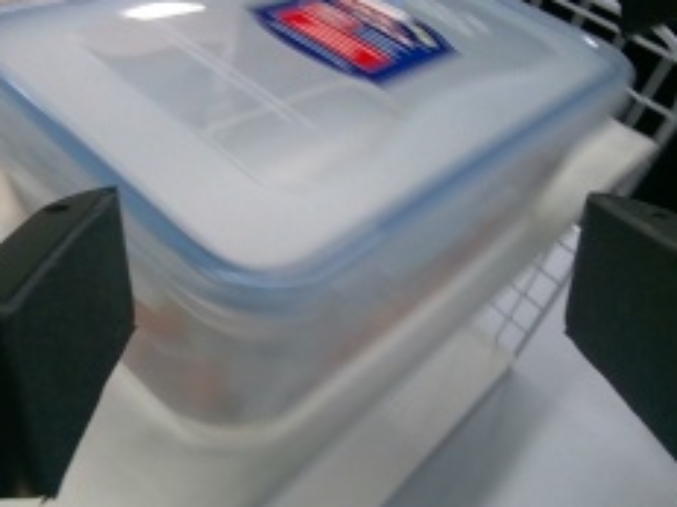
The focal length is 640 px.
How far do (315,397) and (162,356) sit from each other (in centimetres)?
4.6

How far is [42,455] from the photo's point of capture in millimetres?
76

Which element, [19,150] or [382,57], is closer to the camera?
[19,150]

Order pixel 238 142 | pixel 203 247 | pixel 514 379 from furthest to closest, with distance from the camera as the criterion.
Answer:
pixel 514 379 > pixel 238 142 > pixel 203 247

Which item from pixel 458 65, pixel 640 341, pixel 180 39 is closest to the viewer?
pixel 640 341

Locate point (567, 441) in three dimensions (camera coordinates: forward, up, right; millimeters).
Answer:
(439, -127, 154)

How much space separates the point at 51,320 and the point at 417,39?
0.159 metres

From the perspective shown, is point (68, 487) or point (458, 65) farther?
point (458, 65)

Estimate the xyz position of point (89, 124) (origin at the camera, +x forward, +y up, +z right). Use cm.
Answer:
(13.5, 2.8, -5.4)

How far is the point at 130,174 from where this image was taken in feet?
0.419

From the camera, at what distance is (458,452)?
0.413 meters

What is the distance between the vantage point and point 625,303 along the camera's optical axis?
9.9 cm

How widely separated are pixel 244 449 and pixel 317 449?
0.071 ft

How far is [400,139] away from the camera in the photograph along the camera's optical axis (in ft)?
0.518

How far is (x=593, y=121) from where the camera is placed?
21.4 centimetres

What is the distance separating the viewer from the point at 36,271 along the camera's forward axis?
7.6 centimetres

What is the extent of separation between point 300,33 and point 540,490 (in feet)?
1.104

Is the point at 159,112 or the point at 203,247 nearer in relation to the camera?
the point at 203,247

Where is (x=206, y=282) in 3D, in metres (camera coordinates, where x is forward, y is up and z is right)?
(0.117, -0.005, -0.025)

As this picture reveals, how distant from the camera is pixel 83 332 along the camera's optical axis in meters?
0.087

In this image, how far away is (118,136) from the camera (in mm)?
135

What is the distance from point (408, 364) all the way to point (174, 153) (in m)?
0.102

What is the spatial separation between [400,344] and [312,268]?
0.274 ft
